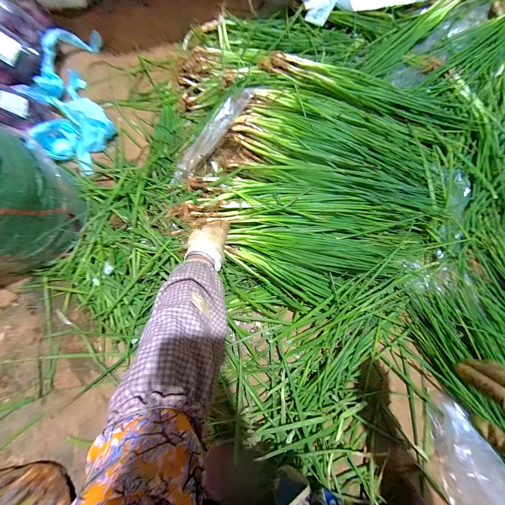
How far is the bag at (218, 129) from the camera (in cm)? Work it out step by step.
Edge pixels: (251, 88), (172, 182)
Real span ≈ 31.9 cm
Span in the image = √((251 − 172)² + (182 − 88)²) = 123 px
Focal length ≈ 220 px
Depth = focal length × real span / span in the image = 220 × 31.9 / 123 = 57.1 cm
